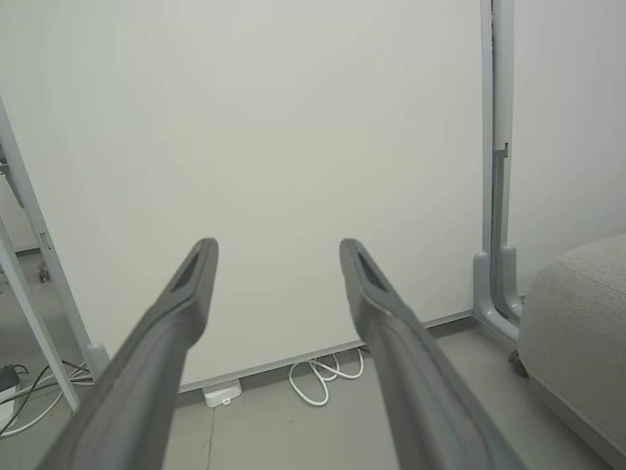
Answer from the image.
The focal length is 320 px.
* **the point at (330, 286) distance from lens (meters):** 0.772
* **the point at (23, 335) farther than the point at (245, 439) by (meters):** 0.570
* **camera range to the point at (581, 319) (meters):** 0.499
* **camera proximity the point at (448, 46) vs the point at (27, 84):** point at (27, 84)
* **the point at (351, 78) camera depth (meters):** 0.640
